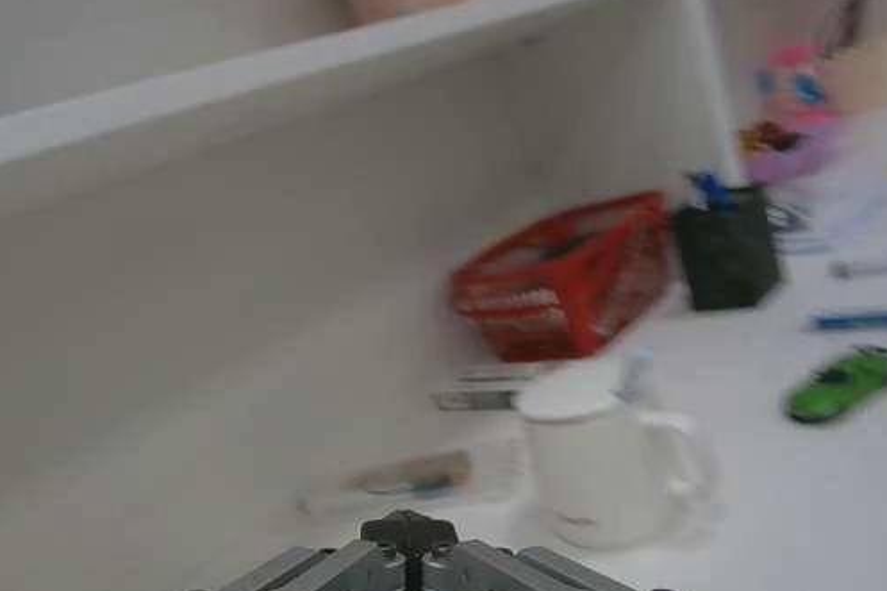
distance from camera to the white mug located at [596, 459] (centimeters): 40.9
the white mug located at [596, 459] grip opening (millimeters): 102
